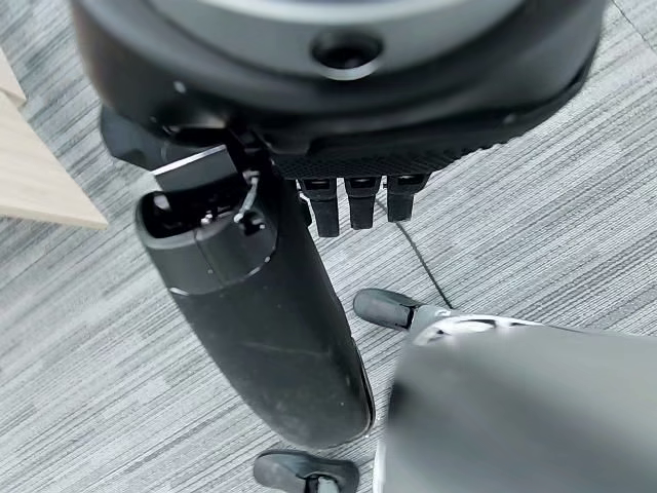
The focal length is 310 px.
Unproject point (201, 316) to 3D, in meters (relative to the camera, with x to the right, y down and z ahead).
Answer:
(-0.029, 0.014, 0.073)

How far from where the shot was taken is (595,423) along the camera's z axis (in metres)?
0.119

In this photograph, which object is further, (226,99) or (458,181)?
(458,181)

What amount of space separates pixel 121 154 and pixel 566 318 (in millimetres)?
695

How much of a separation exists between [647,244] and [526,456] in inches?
25.26

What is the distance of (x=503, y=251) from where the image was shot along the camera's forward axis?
567mm

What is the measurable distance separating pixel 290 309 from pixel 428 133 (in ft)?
0.163

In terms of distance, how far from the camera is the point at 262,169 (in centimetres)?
6.7

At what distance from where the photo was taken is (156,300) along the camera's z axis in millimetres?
630

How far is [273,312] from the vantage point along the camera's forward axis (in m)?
0.075

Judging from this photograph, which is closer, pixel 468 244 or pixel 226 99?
pixel 226 99

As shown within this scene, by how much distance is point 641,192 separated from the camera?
540 millimetres

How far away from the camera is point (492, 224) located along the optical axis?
1.864 feet

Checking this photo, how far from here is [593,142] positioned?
21.77 inches

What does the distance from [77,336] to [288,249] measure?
80.3cm

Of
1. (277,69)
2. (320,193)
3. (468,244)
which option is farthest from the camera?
(468,244)

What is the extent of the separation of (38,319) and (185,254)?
874 mm

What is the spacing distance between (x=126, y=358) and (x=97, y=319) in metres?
0.105

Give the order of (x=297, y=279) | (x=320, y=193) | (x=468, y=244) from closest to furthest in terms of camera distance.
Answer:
(x=297, y=279), (x=320, y=193), (x=468, y=244)

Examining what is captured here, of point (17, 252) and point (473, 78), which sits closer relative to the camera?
point (473, 78)

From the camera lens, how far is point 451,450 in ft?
0.460

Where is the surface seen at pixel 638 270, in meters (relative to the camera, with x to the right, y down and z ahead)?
(0.546, 0.027, 0.542)

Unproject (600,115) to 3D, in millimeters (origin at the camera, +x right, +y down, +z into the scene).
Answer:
(488, -249, 553)
